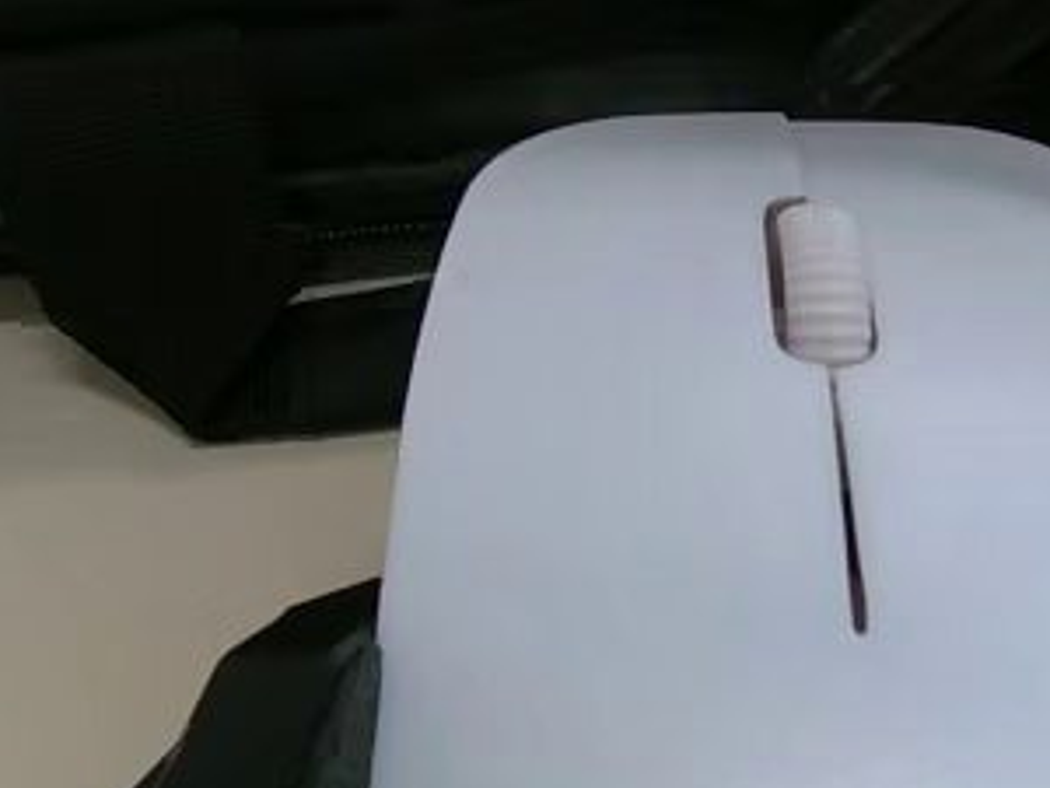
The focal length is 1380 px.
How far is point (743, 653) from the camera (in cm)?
8.3
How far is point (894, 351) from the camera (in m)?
0.098
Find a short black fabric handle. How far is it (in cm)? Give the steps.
Pixel: (127, 162)
Opposite edges: (50, 55), (334, 433)
Size in pixels = sqrt((334 - 50)**2 + (433 - 55)**2) = 473 px
Real size ~ 6.0 cm
Depth = focal length * real size / size in pixels = 1380 * 6.0 / 473 = 17.5 cm
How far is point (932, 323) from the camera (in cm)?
10.1
